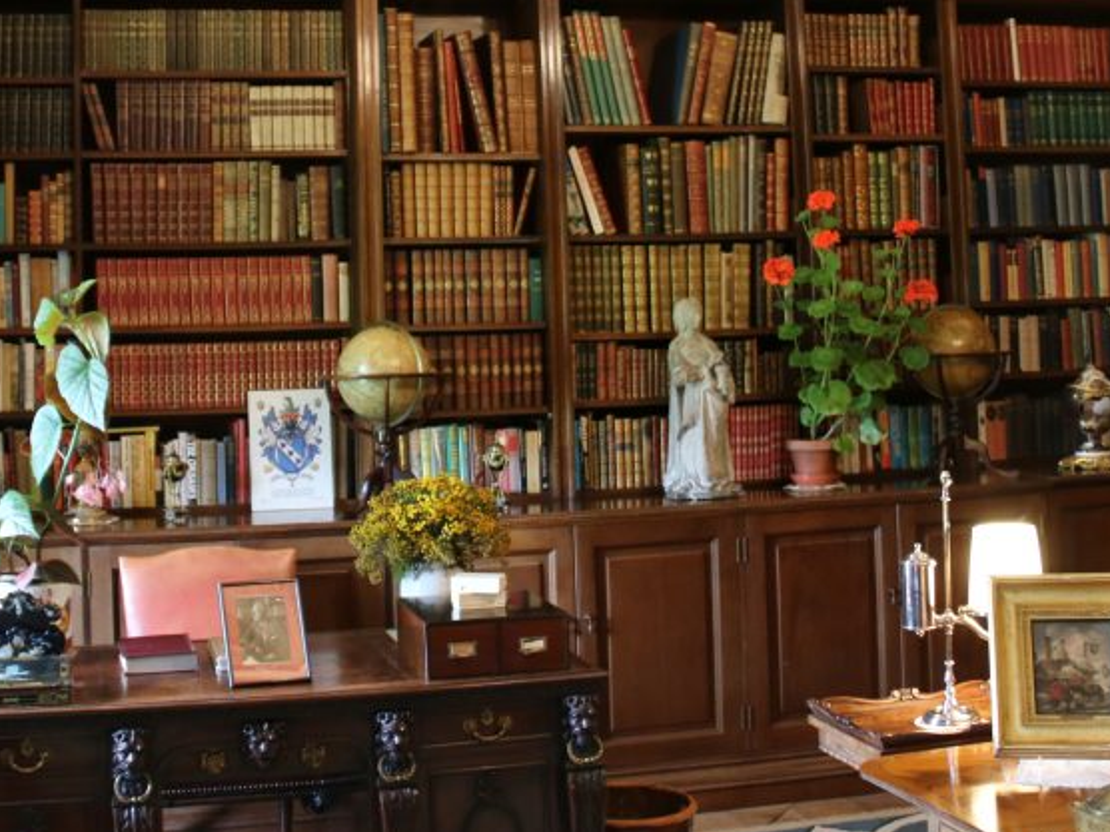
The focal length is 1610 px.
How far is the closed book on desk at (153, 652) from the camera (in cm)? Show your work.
Edge pixels: (118, 657), (198, 651)
True span: about 17.6 cm
Apparent span = sqrt((198 - 118)^2 + (657 - 651)^2) = 80 px
Distance from the camera = focal length * true span / apparent span = 1610 * 17.6 / 80 = 354.2 cm
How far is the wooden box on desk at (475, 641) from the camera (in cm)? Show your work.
Edge pixels: (398, 640), (572, 643)
True span: about 37.0 cm
Apparent span = sqrt((572 - 398)^2 + (643 - 640)^2) = 174 px
Distance from the camera = focal length * true span / apparent span = 1610 * 37.0 / 174 = 342.4 cm
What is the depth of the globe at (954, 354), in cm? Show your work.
Edge pixels: (954, 304), (954, 405)
True span: about 34.1 cm
Apparent span = 405 - 304 = 101 px
Distance from the camera = focal length * true span / apparent span = 1610 * 34.1 / 101 = 543.6 cm
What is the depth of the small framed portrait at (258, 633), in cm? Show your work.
Edge pixels: (264, 581), (264, 686)
True span: about 22.5 cm
Apparent span = 686 - 581 = 105 px
Distance from the camera = focal length * true span / apparent span = 1610 * 22.5 / 105 = 345.0 cm
